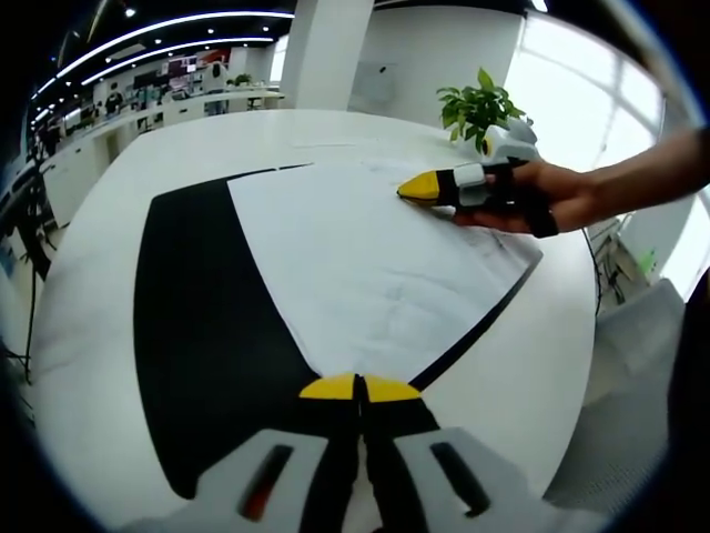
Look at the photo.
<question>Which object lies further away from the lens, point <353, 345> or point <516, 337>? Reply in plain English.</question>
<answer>The farther one is point <516, 337>.</answer>
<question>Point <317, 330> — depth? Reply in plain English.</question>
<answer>That's 14.0 centimetres.</answer>
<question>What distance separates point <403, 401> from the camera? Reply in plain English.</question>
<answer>The camera is 8.0 centimetres from point <403, 401>.</answer>
